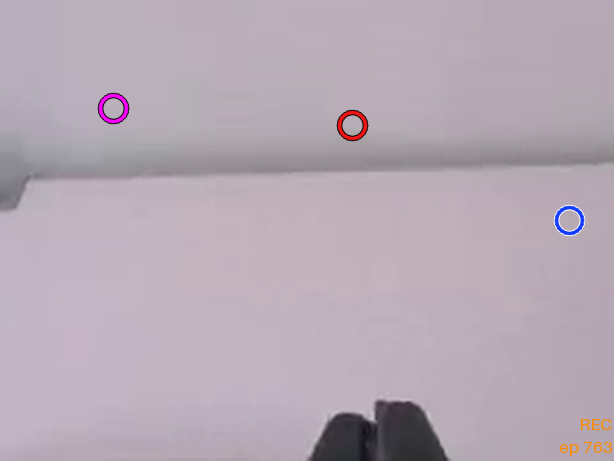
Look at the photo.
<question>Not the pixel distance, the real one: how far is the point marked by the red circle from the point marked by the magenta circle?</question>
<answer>about 15.5 centimeters</answer>
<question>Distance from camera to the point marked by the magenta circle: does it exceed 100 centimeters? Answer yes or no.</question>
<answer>no</answer>
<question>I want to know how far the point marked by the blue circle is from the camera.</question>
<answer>about 55.8 centimeters</answer>
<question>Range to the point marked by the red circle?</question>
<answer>about 61.0 centimeters</answer>
